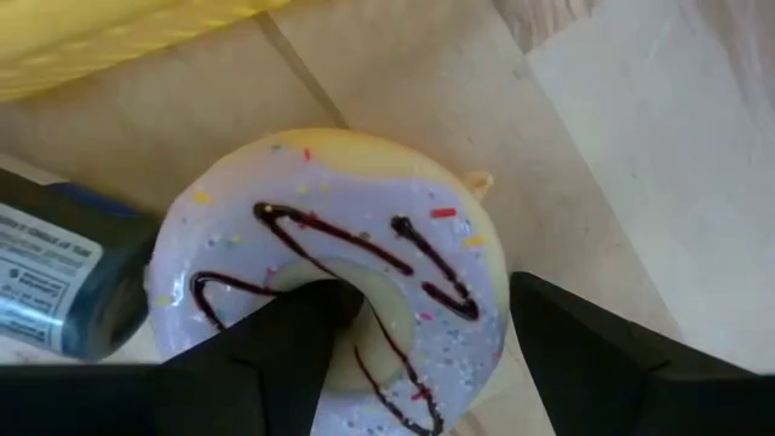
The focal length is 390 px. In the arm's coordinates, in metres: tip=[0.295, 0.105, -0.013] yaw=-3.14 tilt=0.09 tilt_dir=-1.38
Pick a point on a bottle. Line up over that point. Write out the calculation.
Bottle: pixel (55, 285)
Spot straight below the gripper: (425, 285)
Offset right in the image ≈ -0.071 m
Offset up in the image ≈ 0.016 m
Image right, in the arm's axes = (cos(yaw), sin(yaw)) = (cos(-3.14), sin(-3.14)) = (-1.000, -0.002)
Image up, in the arm's axes = (-sin(yaw), cos(yaw)) = (0.002, -1.000)
Move = offset right × image right + offset up × image up = -0.071 × (-1.000, -0.002) + 0.016 × (0.002, -1.000) = (0.071, -0.016) m
Target = tip + move = (0.295, 0.105) + (0.071, -0.016) = (0.366, 0.089) m
Length of the move = √(0.071² + (-0.016)²) = 0.073 m
Lined up to begin with (within 0.02 m)? 0.073 ≥ 0.02, so no
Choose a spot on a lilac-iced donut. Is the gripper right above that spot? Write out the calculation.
Lilac-iced donut: pixel (333, 273)
Spot straight below the gripper: (425, 285)
Offset right in the image ≈ -0.022 m
Offset up in the image ≈ 0.014 m
Image right, in the arm's axes = (cos(yaw), sin(yaw)) = (cos(-3.14), sin(-3.14)) = (-1.000, -0.002)
Image up, in the arm's axes = (-sin(yaw), cos(yaw)) = (0.002, -1.000)
Move = offset right × image right + offset up × image up = -0.022 × (-1.000, -0.002) + 0.014 × (0.002, -1.000) = (0.022, -0.014) m
Target = tip + move = (0.295, 0.105) + (0.022, -0.014) = (0.317, 0.091) m
Length of the move = √(0.022² + (-0.014)²) = 0.026 m
Lined up (within 0.02 m)? 0.026 ≥ 0.02, so no
